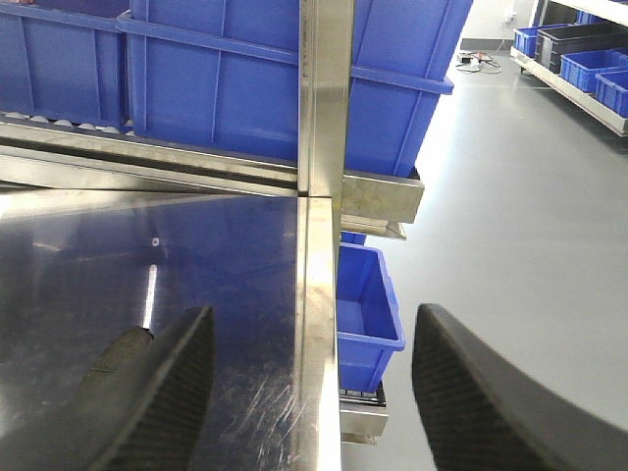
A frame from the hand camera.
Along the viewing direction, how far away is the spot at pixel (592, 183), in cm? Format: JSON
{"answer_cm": 259.1}

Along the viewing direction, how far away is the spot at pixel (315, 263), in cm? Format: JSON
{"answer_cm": 55.5}

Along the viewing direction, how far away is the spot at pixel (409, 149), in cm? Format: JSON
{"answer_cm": 76.2}

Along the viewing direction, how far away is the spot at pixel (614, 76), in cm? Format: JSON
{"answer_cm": 322.1}

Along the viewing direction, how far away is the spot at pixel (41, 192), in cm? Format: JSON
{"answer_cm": 67.3}

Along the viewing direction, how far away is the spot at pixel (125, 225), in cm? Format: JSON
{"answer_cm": 61.3}

